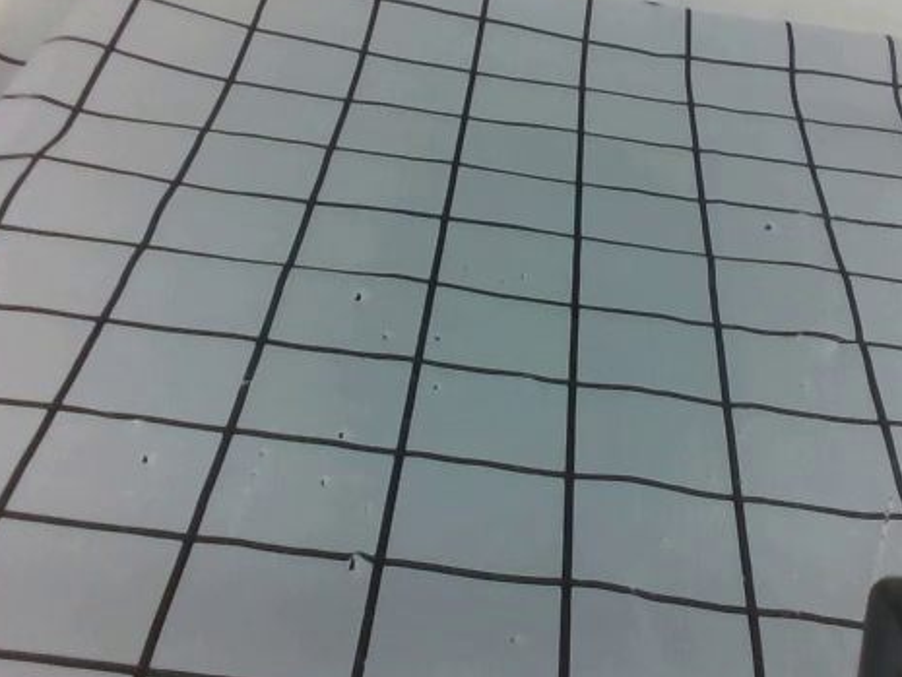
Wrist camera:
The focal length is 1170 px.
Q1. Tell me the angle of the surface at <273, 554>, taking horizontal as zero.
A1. Approx. 0°.

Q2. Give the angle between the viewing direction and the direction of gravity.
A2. Approx. 49°.

